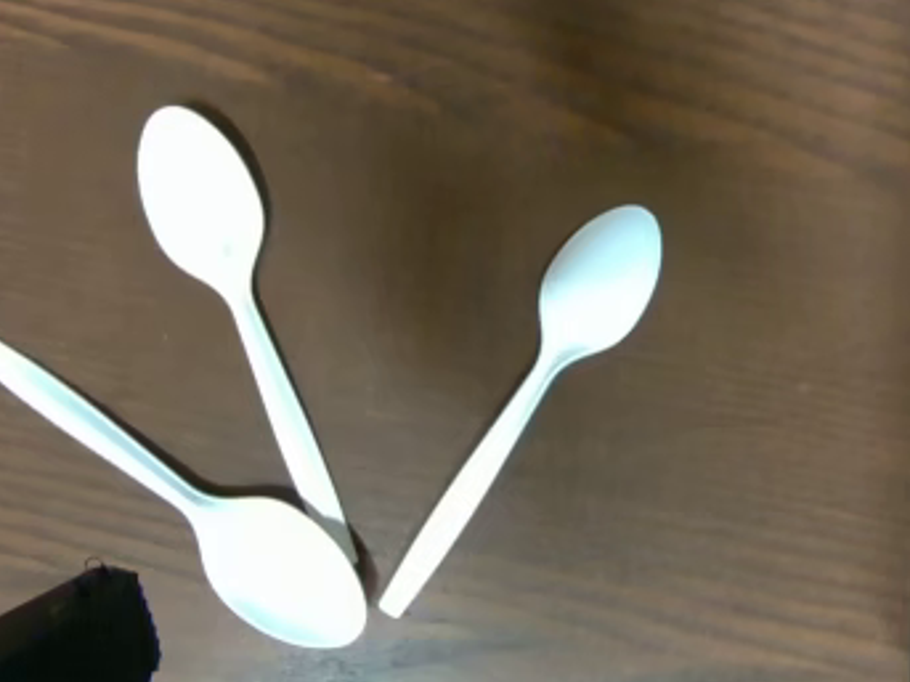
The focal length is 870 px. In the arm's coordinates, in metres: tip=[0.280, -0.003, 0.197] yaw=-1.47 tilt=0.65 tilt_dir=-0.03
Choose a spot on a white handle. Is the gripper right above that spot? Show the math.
White handle: pixel (468, 486)
Spot straight below the gripper: (474, 519)
Gap right in the image ≈ -0.002 m
Gap up in the image ≈ 0.011 m
Image right, in the arm's axes = (cos(yaw), sin(yaw)) = (cos(-1.47), sin(-1.47)) = (0.101, -0.995)
Image up, in the arm's axes = (-sin(yaw), cos(yaw)) = (0.995, 0.101)
Move = gap right × image right + gap up × image up = -0.002 × (0.101, -0.995) + 0.011 × (0.995, 0.101) = (0.011, 0.003) m
New position = tip + move = (0.280, -0.003) + (0.011, 0.003) = (0.291, 0.000) m
Distance to move = √(0.011² + 0.003²) = 0.011 m
Lined up (within 0.02 m)? 0.011 < 0.02, so yes
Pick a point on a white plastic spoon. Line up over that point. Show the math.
White plastic spoon: pixel (603, 272)
Spot straight below the gripper: (474, 519)
Gap right in the image ≈ 0.044 m
Gap up in the image ≈ 0.088 m
Image right, in the arm's axes = (cos(yaw), sin(yaw)) = (cos(-1.47), sin(-1.47)) = (0.101, -0.995)
Image up, in the arm's axes = (-sin(yaw), cos(yaw)) = (0.995, 0.101)
Move = gap right × image right + gap up × image up = 0.044 × (0.101, -0.995) + 0.088 × (0.995, 0.101) = (0.092, -0.035) m
New position = tip + move = (0.280, -0.003) + (0.092, -0.035) = (0.372, -0.038) m
Distance to move = √(0.092² + (-0.035)²) = 0.098 m
Lined up before the move (within 0.02 m)? 0.098 ≥ 0.02, so no
